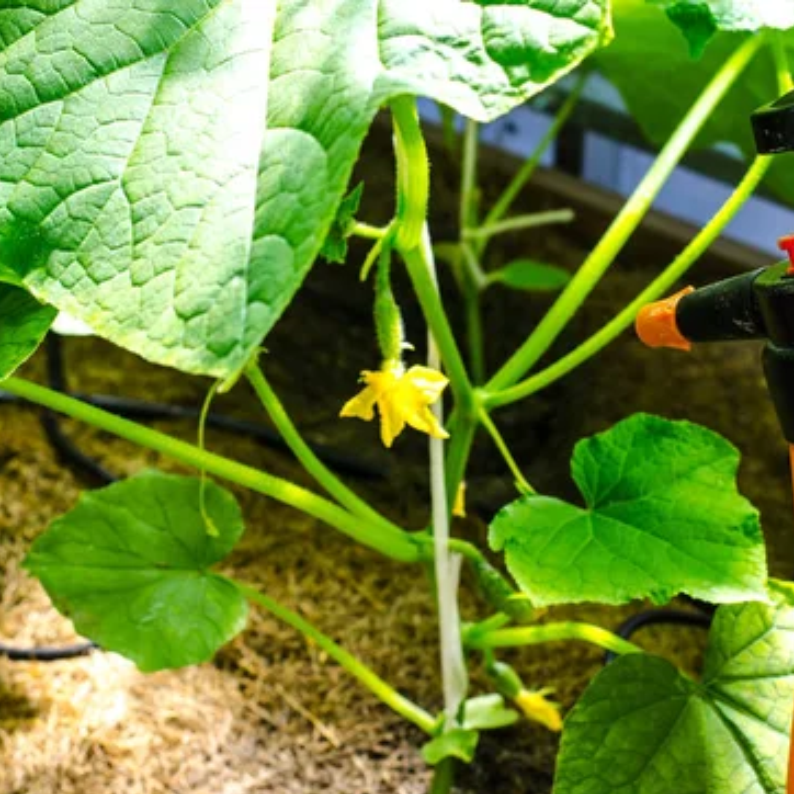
distance camera to the yellow flower at (400, 400) (meters): 0.912
distance camera to the plant stem at (224, 470) (meters): 1.016
distance camera to the large green leaf at (639, 523) (meters): 1.005
distance camera to pixel (38, 463) (meters): 1.495
distance camera to pixel (430, 69) (meters): 0.782
distance camera to pixel (207, 183) (meters): 0.784
distance between the plant stem at (224, 470) and the large green leaf at (639, 523) (meters): 0.202
sensor-to-pixel (95, 104) distance (meters): 0.827
